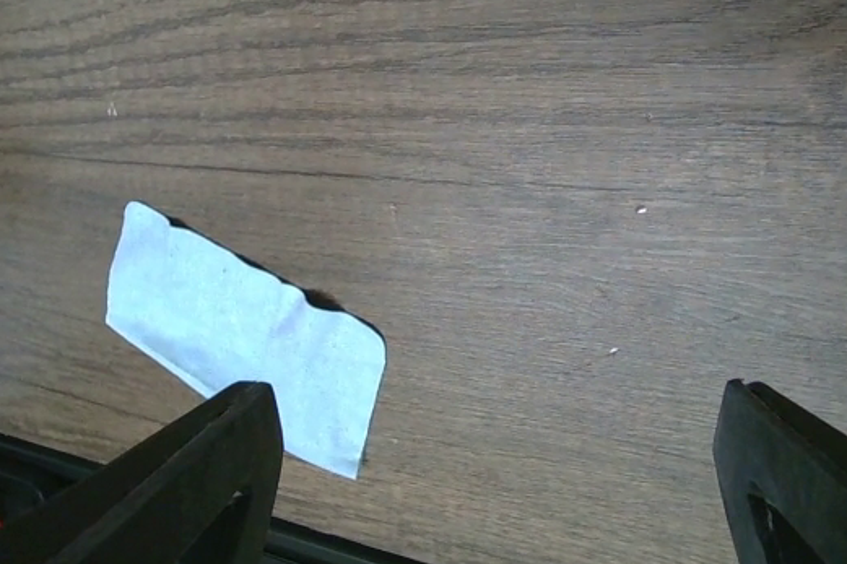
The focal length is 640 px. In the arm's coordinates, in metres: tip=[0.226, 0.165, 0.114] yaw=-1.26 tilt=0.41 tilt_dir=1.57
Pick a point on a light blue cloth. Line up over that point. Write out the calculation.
Light blue cloth: at (218, 321)
Going straight down, the gripper lands at: (632, 206)
Gap right in the image: about -0.171 m
Gap up in the image: about -0.074 m
Image right, in the arm's axes = (cos(yaw), sin(yaw)) = (cos(-1.26), sin(-1.26)) = (0.306, -0.952)
Image up, in the arm's axes = (-sin(yaw), cos(yaw)) = (0.952, 0.306)
Move = gap right * image right + gap up * image up = -0.171 * (0.306, -0.952) + (-0.074) * (0.952, 0.306) = (-0.123, 0.140) m
New position = tip + move = (0.226, 0.165) + (-0.123, 0.140) = (0.103, 0.305) m
Length of the move = sqrt((-0.123)^2 + 0.140^2) = 0.186 m
Lined up already (within 0.02 m)? 0.186 >= 0.02, so no
